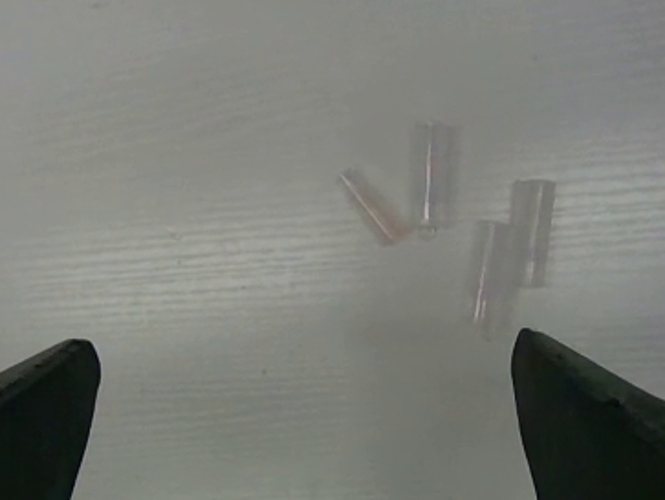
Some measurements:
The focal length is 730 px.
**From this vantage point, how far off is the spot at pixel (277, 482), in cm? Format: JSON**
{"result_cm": 28.6}

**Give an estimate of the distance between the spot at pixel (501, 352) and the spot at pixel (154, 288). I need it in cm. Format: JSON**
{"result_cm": 14.2}

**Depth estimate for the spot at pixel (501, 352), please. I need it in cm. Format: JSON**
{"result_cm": 27.1}

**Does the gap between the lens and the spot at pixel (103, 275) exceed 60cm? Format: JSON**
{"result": false}

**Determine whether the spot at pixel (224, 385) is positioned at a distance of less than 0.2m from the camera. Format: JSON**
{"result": false}

